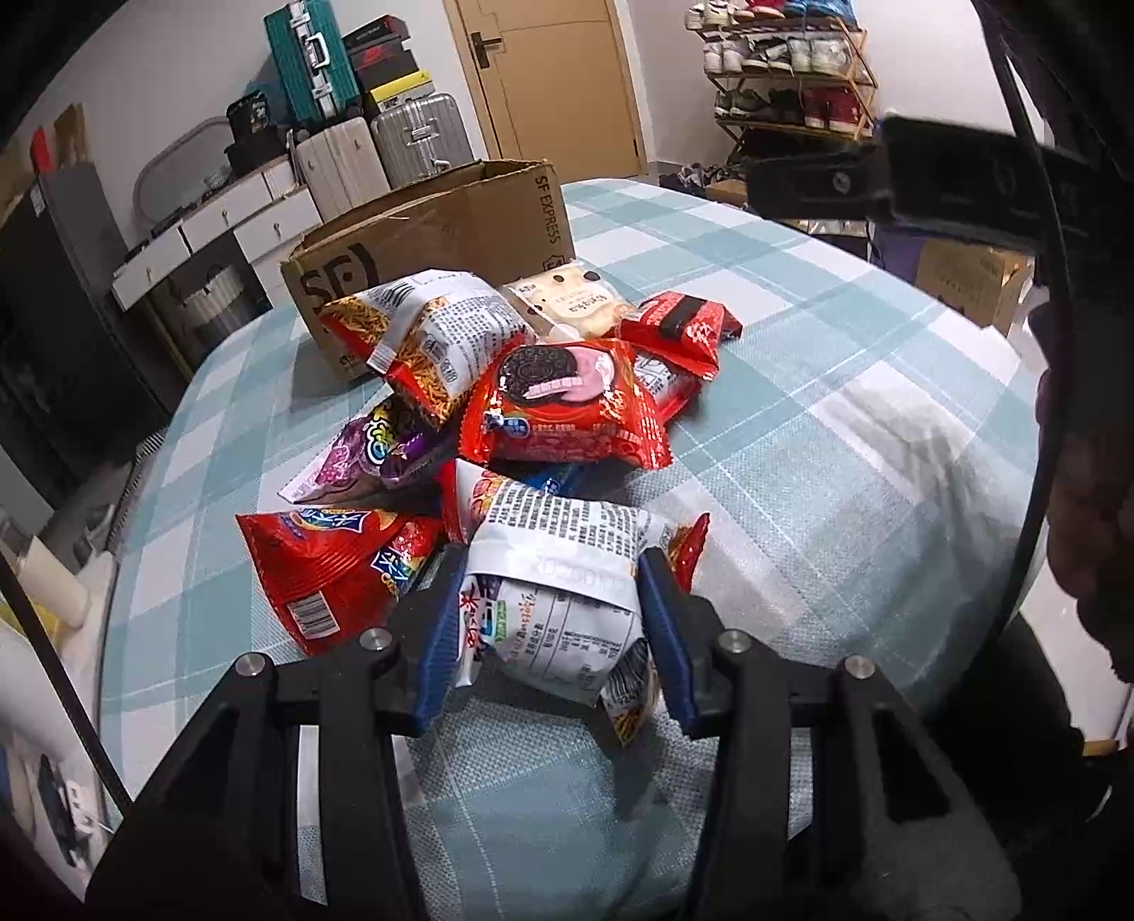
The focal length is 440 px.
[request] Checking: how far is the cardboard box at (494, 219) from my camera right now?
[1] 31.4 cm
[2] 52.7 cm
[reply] 1
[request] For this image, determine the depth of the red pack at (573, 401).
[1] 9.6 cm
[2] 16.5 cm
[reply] 2
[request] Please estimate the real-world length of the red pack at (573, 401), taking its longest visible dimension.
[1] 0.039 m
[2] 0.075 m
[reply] 2
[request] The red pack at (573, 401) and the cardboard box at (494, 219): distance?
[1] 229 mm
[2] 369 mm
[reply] 1
